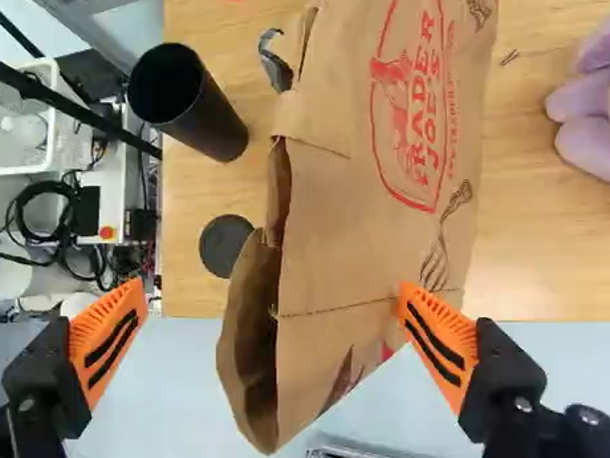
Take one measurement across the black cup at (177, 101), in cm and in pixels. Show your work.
Physical size ≈ 15.1 cm
Edge pixels: (145, 54), (217, 159)
Size in the image = sqrt((217 - 145)^2 + (159 - 54)^2) = 127 px
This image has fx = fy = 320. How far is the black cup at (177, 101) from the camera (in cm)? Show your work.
Depth = focal length * physical size / size in the image = 320 * 15.1 / 127 = 38.0 cm
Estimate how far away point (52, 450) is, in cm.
9.1
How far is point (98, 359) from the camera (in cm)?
13.2
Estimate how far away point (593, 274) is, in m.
0.35
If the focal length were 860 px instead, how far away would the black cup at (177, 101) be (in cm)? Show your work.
Depth = focal length * physical size / size in the image = 860 * 15.1 / 127 = 102.3 cm
